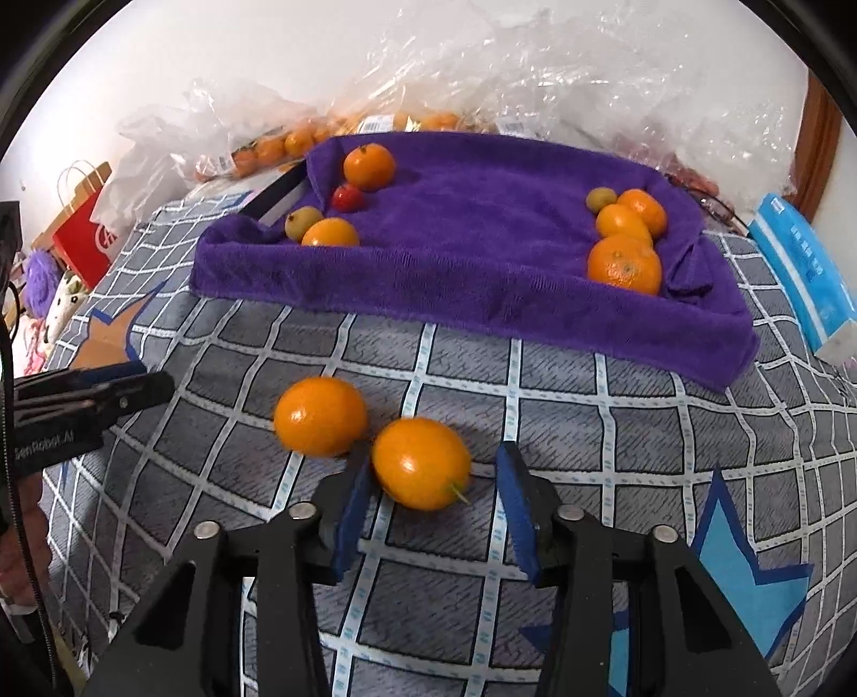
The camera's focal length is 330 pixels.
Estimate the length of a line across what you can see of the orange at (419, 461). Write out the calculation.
True span ≈ 3.2 cm
Opposite edges: (419, 417), (419, 511)
Apparent span = 511 − 417 = 94 px
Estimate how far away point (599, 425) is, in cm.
12.6
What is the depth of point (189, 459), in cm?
12.1
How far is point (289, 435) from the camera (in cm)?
11.0
